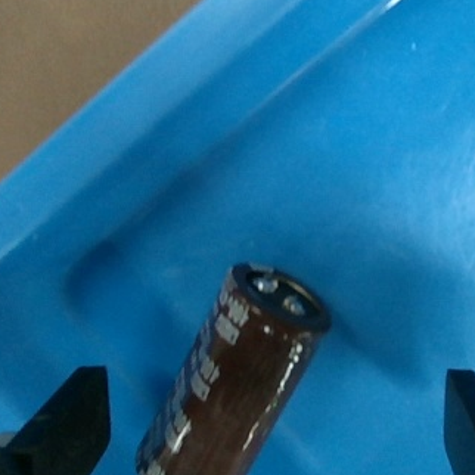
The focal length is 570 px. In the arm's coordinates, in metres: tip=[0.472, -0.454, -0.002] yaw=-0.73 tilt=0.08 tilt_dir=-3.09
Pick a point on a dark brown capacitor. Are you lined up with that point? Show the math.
Dark brown capacitor: at (230, 391)
Where the gripper would land: (277, 400)
Offset right in the picture ≈ -0.008 m
Offset up in the picture ≈ 0.016 m
Picture right, in the arm's axes = (cos(yaw), sin(yaw)) = (cos(-0.73), sin(-0.73)) = (0.745, -0.667)
Picture up, in the arm's axes = (-sin(yaw), cos(yaw)) = (0.667, 0.745)
Move = offset right × picture right + offset up × picture up = -0.008 × (0.745, -0.667) + 0.016 × (0.667, 0.745) = (0.005, 0.017) m
Target = tip + move = (0.472, -0.454) + (0.005, 0.017) = (0.477, -0.437) m
Distance to move = √(0.005² + 0.017²) = 0.018 m
Lined up (within 0.02 m)? 0.018 < 0.02, so yes
